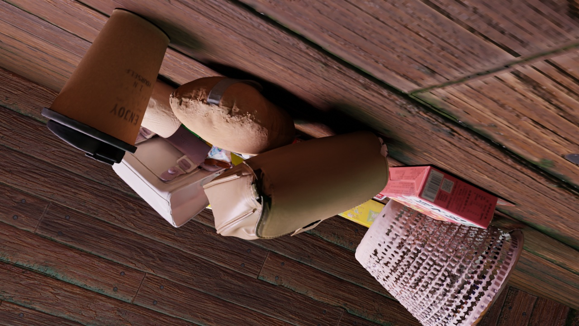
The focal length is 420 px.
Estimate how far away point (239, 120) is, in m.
0.50
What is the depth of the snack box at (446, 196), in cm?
55.1
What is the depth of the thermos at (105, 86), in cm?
42.2
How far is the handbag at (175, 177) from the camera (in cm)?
74.1
